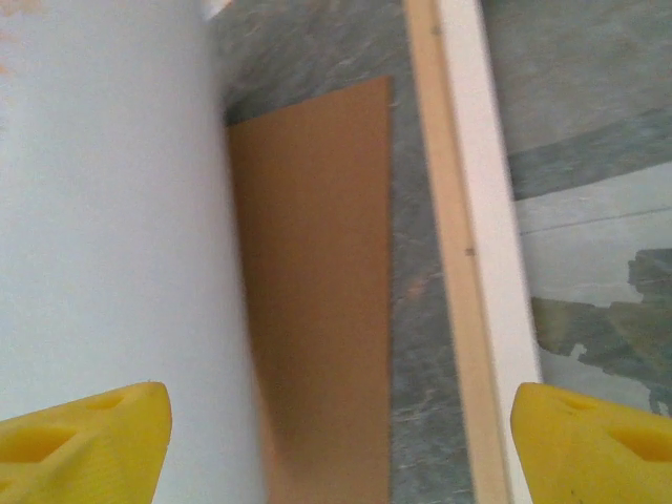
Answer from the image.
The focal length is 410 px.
I'm checking: the backing board at (315, 263) further than 20 cm from the camera? (yes/no)

Yes

Under 80 cm from the camera, the surface at (286, 84)? (yes/no)

Yes

i need the depth for the surface at (100, 410)
Report lengths in centimeters. Answer in a sentence.

The estimated depth of the surface at (100, 410) from the camera is 7.7 cm.

I need to know if the surface at (379, 197) is closer than 20 cm to the camera. (yes/no)

No

Let me know the depth of the surface at (124, 450). Report lengths in centimeters. Answer in a sentence.

The camera is separated from the surface at (124, 450) by 7.6 cm.

